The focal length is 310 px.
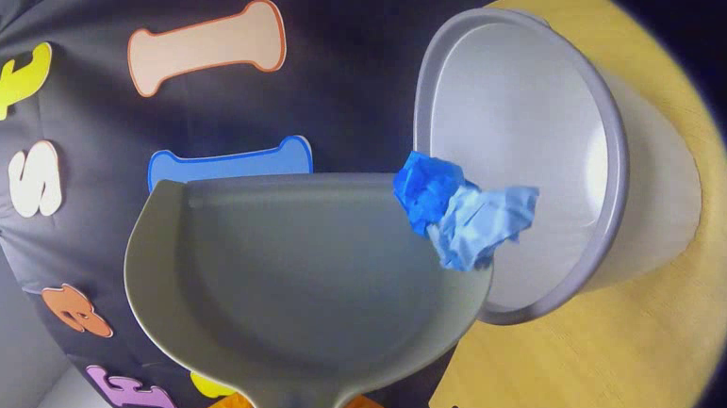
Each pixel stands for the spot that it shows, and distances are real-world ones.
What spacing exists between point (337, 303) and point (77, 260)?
2.211ft

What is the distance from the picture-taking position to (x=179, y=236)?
6.50 inches

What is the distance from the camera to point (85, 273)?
0.444 meters

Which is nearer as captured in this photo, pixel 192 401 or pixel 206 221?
pixel 206 221

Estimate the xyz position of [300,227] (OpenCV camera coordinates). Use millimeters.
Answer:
(-37, 16, 175)

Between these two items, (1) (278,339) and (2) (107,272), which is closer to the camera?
(1) (278,339)

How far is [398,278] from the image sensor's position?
162 mm

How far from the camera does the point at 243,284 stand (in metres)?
0.152

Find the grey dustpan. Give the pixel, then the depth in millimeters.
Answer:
(303, 287), 154 millimeters

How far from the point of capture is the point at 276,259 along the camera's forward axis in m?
0.163

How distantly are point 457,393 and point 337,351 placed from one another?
0.762m

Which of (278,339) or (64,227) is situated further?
(64,227)

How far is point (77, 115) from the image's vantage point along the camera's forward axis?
36.6 cm

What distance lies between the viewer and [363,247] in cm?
17.2

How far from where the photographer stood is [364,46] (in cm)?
44.2

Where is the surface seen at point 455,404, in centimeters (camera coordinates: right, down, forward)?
(29.5, 58.8, 62.9)

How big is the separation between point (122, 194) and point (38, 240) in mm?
334

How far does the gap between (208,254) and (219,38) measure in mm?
444
